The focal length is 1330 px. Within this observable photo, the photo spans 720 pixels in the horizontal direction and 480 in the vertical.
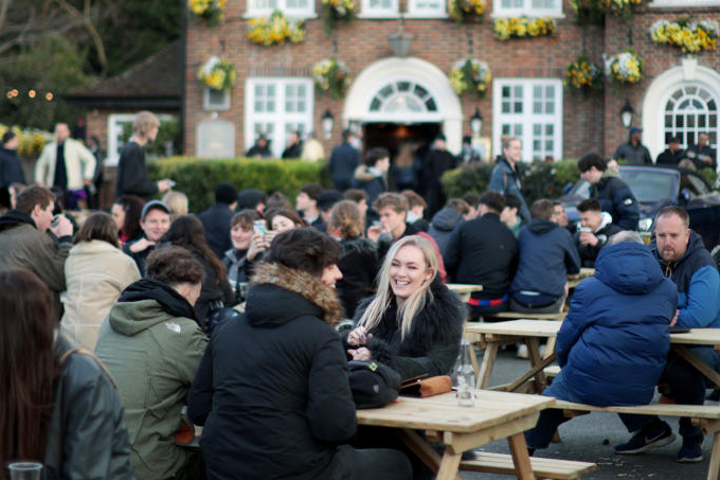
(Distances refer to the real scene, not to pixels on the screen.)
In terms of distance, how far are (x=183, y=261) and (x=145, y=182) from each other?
11917 millimetres

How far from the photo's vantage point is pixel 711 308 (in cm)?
851

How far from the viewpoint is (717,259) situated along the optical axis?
38.4ft

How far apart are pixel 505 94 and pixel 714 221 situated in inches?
466

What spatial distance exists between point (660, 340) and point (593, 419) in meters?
2.57

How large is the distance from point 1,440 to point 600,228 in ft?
34.5

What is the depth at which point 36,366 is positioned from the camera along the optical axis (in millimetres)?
4215

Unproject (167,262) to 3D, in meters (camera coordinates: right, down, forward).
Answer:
(-0.87, 0.10, 6.06)

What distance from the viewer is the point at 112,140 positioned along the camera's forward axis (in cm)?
3195

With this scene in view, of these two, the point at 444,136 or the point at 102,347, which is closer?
the point at 102,347

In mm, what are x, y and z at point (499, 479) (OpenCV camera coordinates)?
(849, 1456, 8154)

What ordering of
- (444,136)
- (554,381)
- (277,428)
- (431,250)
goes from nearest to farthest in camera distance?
(277,428) → (431,250) → (554,381) → (444,136)

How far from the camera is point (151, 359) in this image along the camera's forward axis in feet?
19.0

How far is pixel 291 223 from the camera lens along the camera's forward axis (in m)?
10.5

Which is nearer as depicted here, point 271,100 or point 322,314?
point 322,314

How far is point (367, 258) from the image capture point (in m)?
10.1

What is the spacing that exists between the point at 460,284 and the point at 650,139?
14701 millimetres

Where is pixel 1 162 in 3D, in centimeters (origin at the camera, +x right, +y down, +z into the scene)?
(-537, -116, 1996)

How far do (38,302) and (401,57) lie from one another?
23.5 m

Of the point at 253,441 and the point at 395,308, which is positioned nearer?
the point at 253,441

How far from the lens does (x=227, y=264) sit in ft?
38.8

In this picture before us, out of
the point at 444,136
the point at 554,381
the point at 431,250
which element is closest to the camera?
the point at 431,250

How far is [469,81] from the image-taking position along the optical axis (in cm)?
2689
